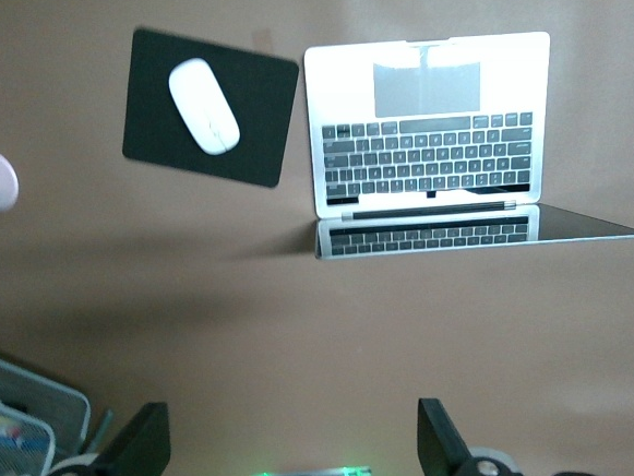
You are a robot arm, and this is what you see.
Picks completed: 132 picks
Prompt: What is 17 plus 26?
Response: 17 plus 26 is 43.

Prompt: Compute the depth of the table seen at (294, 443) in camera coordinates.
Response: 25.8 inches

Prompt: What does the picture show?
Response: A robot or hand-held gripper's camera looks at a brown surface with an open laptop, a white mouse on a dark mat, and a mesh container at the lower left.

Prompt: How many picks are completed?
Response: 132 picks are completed.

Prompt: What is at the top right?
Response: It is an open silver laptop.

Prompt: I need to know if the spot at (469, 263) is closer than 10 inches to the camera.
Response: Nope

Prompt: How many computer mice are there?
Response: There is one computer mouse.

